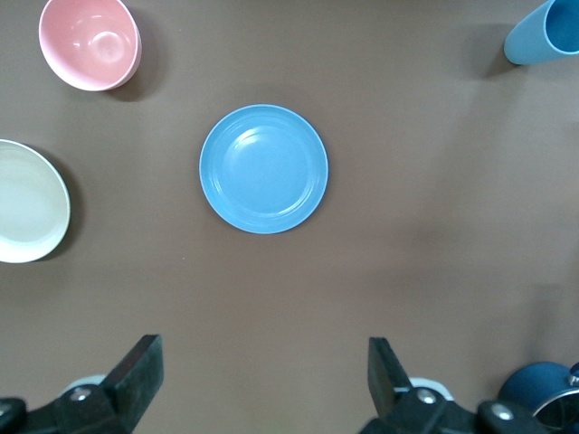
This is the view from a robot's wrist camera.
### Please report the distance between the lens and the beige plate at column 28, row 200.
a) 567 mm
b) 850 mm
a

### Please report the distance between the lens and pixel column 296, row 349.
a) 624 mm
b) 340 mm
c) 185 mm
a

### Please report the distance between the lens and the dusty blue plate at column 264, row 169.
a) 191 mm
b) 327 mm
c) 111 mm
d) 560 mm
d

